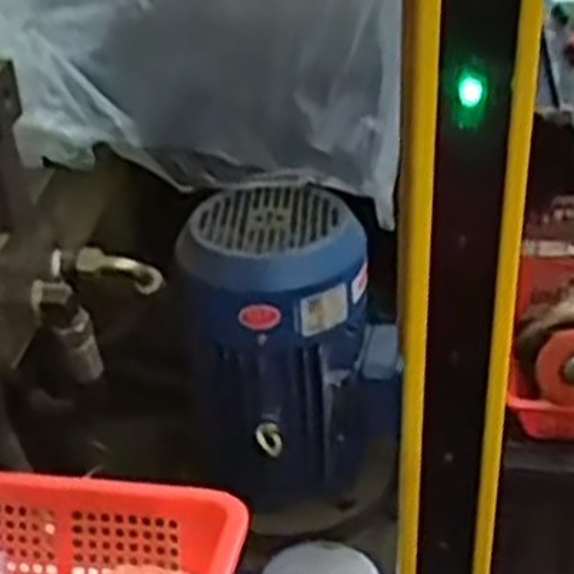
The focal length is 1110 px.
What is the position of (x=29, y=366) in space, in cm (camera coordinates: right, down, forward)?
(-31.0, 9.5, 132.6)

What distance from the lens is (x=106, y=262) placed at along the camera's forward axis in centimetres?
104.8

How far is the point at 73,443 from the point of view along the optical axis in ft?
4.307

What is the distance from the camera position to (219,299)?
1069mm

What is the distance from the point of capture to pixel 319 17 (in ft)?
3.084

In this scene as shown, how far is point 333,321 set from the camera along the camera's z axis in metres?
1.079

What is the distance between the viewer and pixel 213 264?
1.057 metres

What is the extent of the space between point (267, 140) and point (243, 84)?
0.220ft

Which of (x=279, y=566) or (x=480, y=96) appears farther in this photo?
(x=279, y=566)

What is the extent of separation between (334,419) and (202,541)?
48.9 cm

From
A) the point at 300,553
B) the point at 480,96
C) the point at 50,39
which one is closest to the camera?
the point at 480,96

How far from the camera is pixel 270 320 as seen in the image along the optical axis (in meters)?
1.053

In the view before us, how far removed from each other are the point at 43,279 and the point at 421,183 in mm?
754

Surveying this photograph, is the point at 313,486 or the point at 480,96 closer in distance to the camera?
the point at 480,96

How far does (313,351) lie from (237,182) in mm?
193

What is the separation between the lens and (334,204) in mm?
1128

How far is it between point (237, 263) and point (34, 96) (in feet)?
0.783

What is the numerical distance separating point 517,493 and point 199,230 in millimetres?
425

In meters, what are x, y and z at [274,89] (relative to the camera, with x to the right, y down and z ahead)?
(-0.012, -0.186, 1.052)

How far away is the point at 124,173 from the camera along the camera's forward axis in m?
1.119

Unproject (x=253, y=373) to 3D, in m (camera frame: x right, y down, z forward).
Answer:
(-0.033, 0.086, 1.101)

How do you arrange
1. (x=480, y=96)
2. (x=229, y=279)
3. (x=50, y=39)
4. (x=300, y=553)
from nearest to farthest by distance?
(x=480, y=96)
(x=50, y=39)
(x=229, y=279)
(x=300, y=553)
